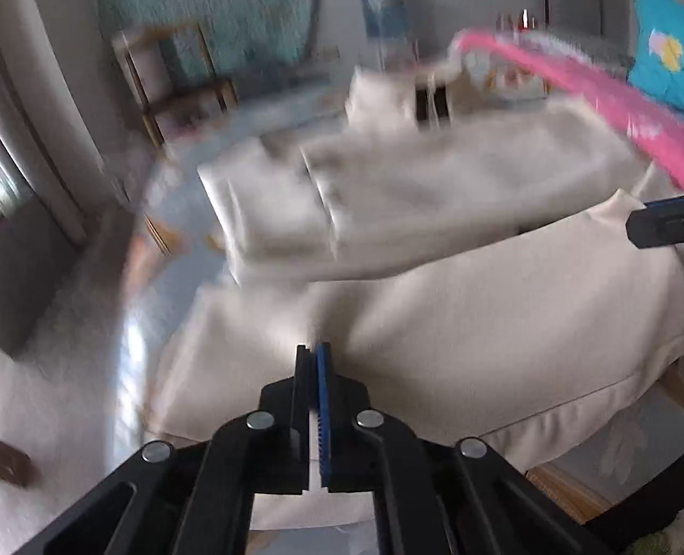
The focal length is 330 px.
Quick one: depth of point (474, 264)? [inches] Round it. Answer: approx. 5 in
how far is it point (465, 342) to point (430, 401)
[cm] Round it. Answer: approx. 3 cm
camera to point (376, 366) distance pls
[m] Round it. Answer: approx. 0.13 m
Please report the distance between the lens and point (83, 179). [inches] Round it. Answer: approx. 48 in
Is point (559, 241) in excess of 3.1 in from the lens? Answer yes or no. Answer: yes
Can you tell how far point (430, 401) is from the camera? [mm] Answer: approx. 114 mm
